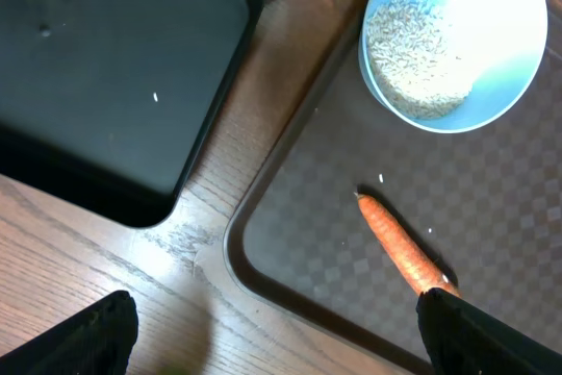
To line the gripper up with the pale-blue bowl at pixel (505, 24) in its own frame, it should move 15.7 cm right and 7.2 cm up.
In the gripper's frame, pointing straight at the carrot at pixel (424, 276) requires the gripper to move down.
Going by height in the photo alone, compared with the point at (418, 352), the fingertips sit higher.
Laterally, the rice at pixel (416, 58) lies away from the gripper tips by 10.1 cm right.
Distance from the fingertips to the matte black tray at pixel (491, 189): 26.0 cm.
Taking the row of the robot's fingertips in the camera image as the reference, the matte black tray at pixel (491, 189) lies above it.
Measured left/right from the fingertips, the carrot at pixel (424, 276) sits 11.7 cm right.
